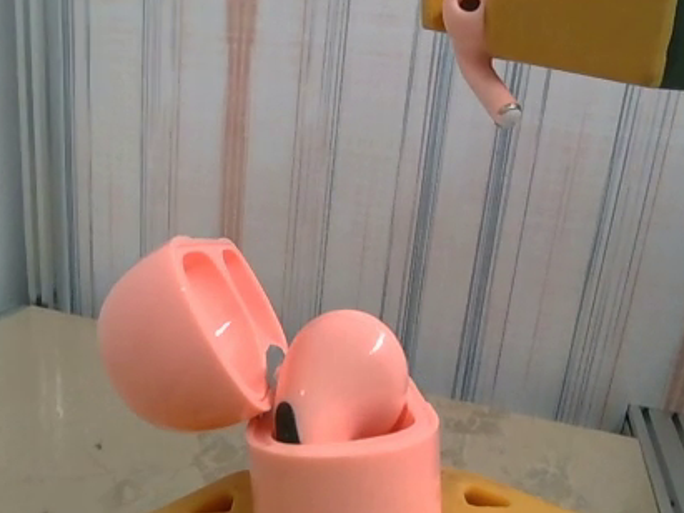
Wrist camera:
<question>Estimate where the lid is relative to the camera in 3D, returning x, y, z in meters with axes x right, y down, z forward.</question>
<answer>[-0.017, 0.006, 0.072]</answer>
